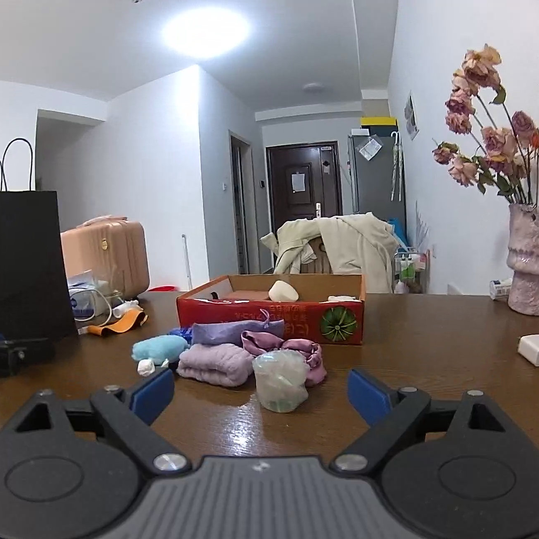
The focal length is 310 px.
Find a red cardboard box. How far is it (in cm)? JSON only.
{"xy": [313, 319], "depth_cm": 46.6}
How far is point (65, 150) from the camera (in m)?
3.242
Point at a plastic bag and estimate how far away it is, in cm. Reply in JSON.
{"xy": [280, 371], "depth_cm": 30.4}
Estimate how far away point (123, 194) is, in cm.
313.5
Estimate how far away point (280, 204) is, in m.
4.819
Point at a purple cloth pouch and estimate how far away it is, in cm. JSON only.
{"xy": [227, 332], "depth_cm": 41.4}
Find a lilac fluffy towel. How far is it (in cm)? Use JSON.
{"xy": [225, 365], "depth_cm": 35.9}
